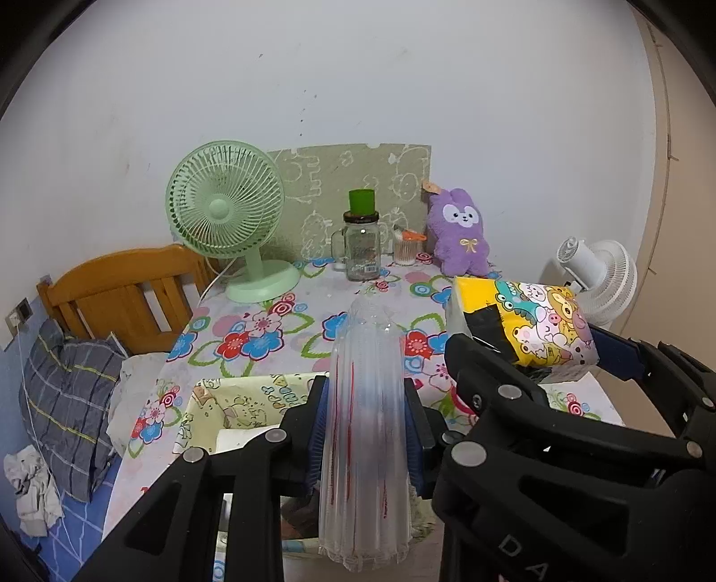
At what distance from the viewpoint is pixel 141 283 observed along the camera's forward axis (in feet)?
2.12

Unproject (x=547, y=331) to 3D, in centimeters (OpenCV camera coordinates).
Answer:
(8.6, 0.9, 10.6)

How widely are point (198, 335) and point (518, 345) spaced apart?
51.1cm

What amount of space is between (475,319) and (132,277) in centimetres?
88.7

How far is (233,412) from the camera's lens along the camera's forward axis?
255 millimetres

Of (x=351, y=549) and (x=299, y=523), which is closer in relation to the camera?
(x=351, y=549)

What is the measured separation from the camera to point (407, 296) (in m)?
0.53

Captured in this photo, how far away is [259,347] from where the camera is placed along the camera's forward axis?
0.42 metres

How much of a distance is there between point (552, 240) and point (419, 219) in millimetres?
486

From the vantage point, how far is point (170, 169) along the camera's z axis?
19.58 inches

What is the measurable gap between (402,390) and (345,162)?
0.60 m

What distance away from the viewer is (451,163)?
0.59 m

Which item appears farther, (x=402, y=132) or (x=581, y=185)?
(x=581, y=185)

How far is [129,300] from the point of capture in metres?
0.65

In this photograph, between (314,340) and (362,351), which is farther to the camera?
(314,340)

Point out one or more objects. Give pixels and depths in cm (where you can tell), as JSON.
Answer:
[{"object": "cream fabric bin", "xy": [250, 399], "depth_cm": 24.6}, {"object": "white towel", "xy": [237, 438], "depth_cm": 22.1}, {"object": "wooden headboard", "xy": [121, 291]}, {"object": "green desk fan", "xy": [226, 211], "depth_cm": 38.2}, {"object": "green lid", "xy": [362, 202], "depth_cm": 50.5}, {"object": "clear ribbed plastic pack", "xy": [364, 394]}]

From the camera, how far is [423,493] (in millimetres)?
65

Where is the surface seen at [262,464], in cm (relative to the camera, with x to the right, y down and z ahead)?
(-2.7, 4.1, 6.4)
